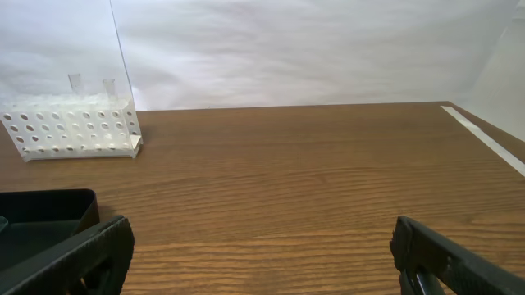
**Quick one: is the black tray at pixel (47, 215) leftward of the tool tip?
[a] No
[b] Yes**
b

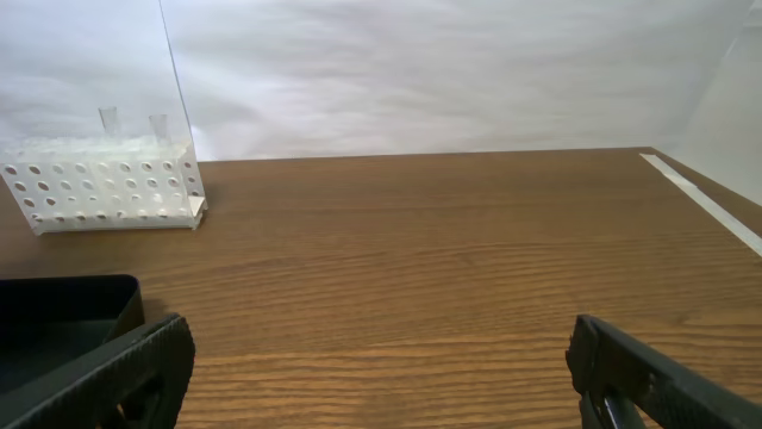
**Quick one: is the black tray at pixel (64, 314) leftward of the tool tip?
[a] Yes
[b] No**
a

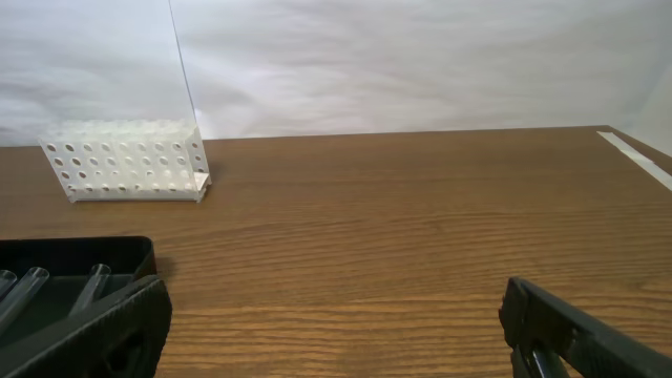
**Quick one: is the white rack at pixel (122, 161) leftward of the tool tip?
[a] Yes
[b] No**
a

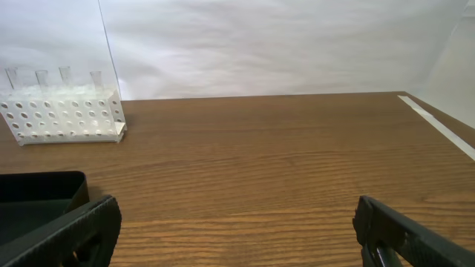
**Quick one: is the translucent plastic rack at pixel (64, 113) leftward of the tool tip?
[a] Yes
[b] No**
a

